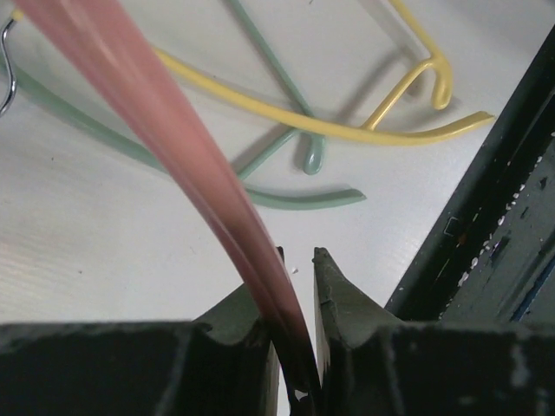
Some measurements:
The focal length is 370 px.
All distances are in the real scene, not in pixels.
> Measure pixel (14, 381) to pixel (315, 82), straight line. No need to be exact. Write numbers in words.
Eight inches.
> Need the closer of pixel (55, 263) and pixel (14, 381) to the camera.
Pixel (14, 381).
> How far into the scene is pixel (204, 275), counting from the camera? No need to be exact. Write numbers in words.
Nine inches.
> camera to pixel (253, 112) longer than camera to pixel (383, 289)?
Nope.
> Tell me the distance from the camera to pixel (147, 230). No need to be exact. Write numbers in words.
Nine inches.
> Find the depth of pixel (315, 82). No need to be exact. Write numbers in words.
Eight inches.
